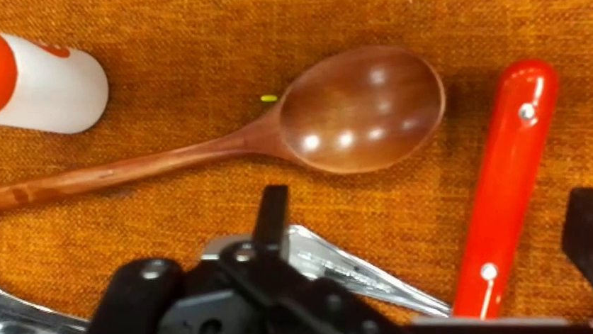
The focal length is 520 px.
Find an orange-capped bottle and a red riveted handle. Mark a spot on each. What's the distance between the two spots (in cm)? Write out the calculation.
Orange-capped bottle: pixel (8, 81), depth ≈ 15.6 cm
Red riveted handle: pixel (527, 86), depth ≈ 15.1 cm
Gap in the image plane ≈ 15.4 cm
Depth gap = 15.6 - 15.1 = 0.5 cm
Total distance = √(gap in the image plane² + depth gap²) = √(15.4² + 0.5²) = 15.4 cm
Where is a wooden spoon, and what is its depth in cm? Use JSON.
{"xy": [353, 116], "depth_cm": 16.6}
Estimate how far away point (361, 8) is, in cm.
18.3
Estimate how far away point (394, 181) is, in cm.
17.9
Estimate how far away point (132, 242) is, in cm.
19.9
